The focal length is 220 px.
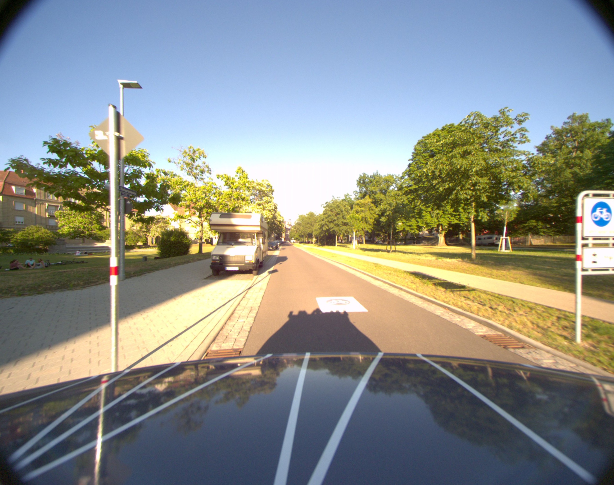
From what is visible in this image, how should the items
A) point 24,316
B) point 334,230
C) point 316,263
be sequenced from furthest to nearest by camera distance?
1. point 334,230
2. point 316,263
3. point 24,316

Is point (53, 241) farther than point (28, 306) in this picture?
Yes

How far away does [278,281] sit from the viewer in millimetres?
8990

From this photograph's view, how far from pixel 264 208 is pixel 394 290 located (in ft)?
144

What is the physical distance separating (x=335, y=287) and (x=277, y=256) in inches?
595

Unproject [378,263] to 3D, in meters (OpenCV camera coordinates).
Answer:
(5.25, 1.37, 16.09)

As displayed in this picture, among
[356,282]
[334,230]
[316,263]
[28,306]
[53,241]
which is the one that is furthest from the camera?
[53,241]

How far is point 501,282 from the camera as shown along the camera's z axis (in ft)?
26.6

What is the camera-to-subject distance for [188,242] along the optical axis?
68.3 feet

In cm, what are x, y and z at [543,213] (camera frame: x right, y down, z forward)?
(3920, -523, 3591)

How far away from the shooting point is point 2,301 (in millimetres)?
5223

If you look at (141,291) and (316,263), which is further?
(316,263)

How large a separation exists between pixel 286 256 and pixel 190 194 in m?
10.6

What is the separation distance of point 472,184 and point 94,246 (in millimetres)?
71169

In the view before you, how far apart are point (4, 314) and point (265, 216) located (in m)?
41.7

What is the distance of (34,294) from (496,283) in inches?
574

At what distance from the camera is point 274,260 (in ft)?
61.5

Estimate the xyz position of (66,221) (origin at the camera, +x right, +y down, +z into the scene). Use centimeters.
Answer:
(-6611, -652, 5908)

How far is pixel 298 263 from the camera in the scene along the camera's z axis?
14965 mm

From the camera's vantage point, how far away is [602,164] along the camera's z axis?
67.3 feet

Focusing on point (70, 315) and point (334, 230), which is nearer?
point (70, 315)

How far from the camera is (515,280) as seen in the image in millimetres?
8043

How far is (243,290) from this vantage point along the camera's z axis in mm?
7379
